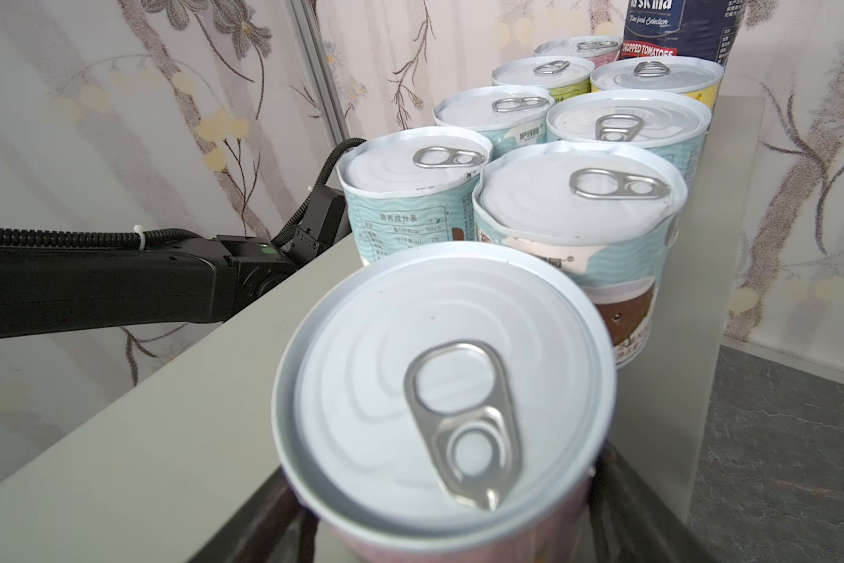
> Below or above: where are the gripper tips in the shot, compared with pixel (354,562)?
above
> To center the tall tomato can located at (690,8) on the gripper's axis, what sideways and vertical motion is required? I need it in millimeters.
156 right and 120 up
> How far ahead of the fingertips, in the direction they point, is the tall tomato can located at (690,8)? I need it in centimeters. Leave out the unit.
21.0
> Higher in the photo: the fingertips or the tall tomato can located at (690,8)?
the tall tomato can located at (690,8)
